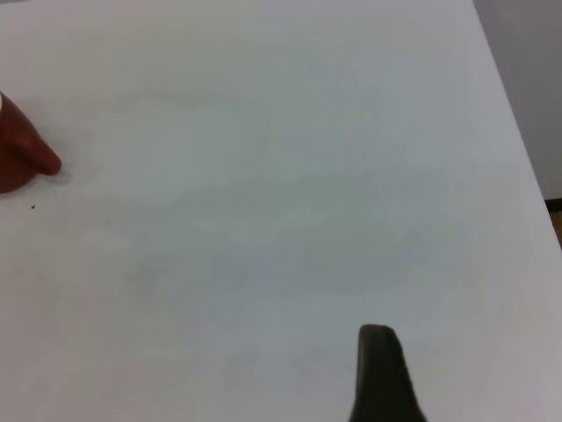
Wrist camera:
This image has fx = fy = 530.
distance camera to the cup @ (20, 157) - 55.0 centimetres
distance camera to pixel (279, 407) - 44.9 centimetres
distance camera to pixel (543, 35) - 81.7 centimetres
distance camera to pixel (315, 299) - 49.4 centimetres
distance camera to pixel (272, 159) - 57.2 centimetres
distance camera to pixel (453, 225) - 52.3 centimetres
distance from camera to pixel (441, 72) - 61.8 centimetres
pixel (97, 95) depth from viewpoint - 62.9 centimetres
